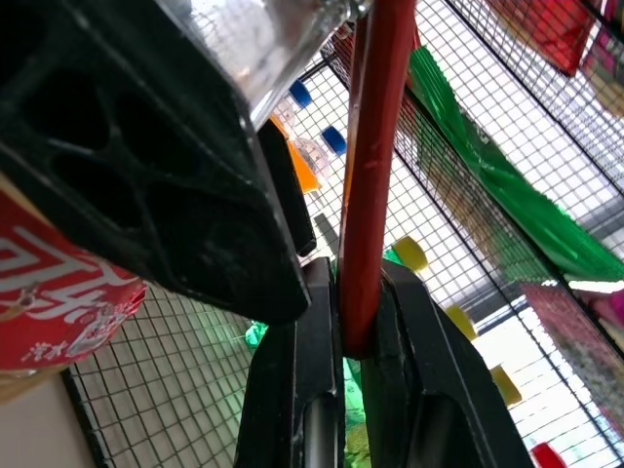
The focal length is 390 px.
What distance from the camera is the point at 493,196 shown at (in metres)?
0.21

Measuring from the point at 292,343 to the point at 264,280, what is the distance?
0.01 meters

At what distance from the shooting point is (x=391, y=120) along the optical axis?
0.213ft

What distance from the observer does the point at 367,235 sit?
7.0cm

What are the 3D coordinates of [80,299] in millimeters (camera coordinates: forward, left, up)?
(82, 48, -14)

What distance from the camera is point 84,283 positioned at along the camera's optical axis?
0.08 metres

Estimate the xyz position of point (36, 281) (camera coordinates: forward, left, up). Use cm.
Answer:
(7.3, 5.2, -0.9)

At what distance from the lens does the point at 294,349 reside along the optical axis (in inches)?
2.50

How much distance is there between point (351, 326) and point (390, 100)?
0.04 metres

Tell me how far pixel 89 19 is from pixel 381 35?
0.140 feet

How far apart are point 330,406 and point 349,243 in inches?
1.09

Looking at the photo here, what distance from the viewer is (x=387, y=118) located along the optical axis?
0.212 feet

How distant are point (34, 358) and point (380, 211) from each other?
8.2 centimetres

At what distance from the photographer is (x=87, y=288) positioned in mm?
81

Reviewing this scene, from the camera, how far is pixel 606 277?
186 millimetres

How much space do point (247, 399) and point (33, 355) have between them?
0.186ft

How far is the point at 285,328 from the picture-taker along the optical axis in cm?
6.7

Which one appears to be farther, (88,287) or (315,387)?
(88,287)

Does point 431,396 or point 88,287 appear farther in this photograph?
point 88,287

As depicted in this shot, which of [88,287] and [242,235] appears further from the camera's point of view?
[88,287]

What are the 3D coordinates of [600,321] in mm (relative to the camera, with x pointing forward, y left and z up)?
(196, -151, -45)
